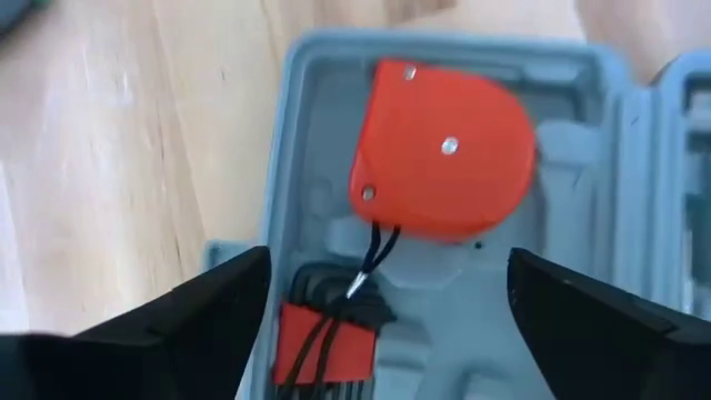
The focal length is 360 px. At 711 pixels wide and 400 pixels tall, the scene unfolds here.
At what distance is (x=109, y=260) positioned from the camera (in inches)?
6.15

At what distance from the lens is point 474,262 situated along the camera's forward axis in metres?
0.14

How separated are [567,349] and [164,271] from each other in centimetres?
14.9

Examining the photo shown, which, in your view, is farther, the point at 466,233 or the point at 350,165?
the point at 350,165

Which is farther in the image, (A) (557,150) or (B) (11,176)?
(B) (11,176)

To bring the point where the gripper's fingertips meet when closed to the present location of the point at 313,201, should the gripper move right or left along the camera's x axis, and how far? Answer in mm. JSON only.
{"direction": "left", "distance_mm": 28}

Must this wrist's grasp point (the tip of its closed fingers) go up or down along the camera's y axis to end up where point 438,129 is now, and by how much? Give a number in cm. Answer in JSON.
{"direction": "up", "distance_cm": 4.2}

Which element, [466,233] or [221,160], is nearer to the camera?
[466,233]

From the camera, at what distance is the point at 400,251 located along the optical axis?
0.13 meters

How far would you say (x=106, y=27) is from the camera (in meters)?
0.17

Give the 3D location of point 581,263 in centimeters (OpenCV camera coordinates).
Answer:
(7.6, 2.1, 12.2)

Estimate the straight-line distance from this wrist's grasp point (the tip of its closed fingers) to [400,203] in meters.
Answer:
0.02

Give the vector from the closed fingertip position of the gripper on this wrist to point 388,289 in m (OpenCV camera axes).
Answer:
(0.001, 0.013, 0.025)

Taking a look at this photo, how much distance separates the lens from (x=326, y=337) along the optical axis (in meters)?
0.12

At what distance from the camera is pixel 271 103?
0.510 ft

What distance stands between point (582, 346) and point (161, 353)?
79 mm

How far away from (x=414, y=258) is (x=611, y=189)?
0.236 feet

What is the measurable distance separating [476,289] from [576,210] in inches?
1.75

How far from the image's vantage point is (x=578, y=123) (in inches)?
5.35

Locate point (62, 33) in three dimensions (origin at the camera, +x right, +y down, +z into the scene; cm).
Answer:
(-13.8, -7.9, 16.6)

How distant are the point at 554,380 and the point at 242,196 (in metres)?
0.13

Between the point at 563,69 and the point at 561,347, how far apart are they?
4.02 inches

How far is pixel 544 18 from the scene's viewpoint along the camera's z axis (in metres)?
0.15

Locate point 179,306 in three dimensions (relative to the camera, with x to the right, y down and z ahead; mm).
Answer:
(-33, 19, 66)

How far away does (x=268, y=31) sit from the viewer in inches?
6.22
